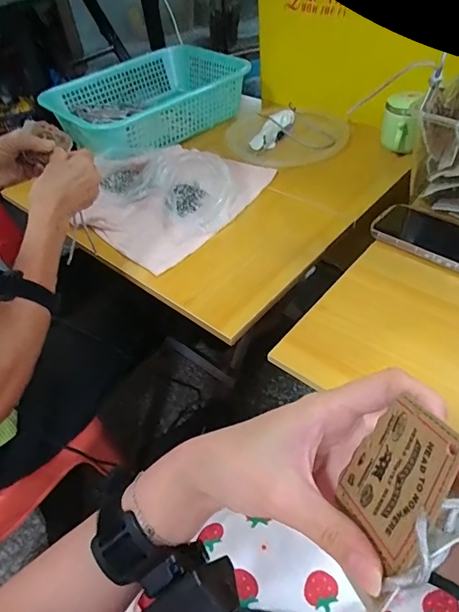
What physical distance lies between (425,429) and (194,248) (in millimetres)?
526

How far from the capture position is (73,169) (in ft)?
1.792

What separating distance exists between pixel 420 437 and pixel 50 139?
2.008ft

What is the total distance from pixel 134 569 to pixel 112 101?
102.8 centimetres

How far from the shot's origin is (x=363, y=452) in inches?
8.35

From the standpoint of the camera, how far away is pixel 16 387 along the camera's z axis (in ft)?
1.433

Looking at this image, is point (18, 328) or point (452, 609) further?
point (18, 328)

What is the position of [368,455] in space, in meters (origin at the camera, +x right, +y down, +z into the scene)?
(0.067, 0.072, 0.207)

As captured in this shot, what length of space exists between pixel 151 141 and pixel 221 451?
741mm

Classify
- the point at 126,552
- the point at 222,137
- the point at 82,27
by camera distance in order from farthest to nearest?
the point at 82,27 > the point at 222,137 > the point at 126,552

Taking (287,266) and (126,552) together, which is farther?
(287,266)

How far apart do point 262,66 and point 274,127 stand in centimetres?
22.2

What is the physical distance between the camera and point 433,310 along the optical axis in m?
0.502

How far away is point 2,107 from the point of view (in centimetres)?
194.0

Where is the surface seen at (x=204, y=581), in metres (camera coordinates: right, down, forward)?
(-0.015, 0.164, 0.256)

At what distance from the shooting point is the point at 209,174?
2.454 feet

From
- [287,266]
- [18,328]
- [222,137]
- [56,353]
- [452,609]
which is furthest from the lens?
[222,137]

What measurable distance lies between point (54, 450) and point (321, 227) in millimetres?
530

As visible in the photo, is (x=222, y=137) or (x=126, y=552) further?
(x=222, y=137)

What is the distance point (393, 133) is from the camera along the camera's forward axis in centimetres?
77.2

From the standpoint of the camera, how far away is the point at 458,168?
1.810ft

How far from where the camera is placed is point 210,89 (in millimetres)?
880

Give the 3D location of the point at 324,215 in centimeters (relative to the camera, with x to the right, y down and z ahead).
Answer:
(15.5, -14.8, 70.5)
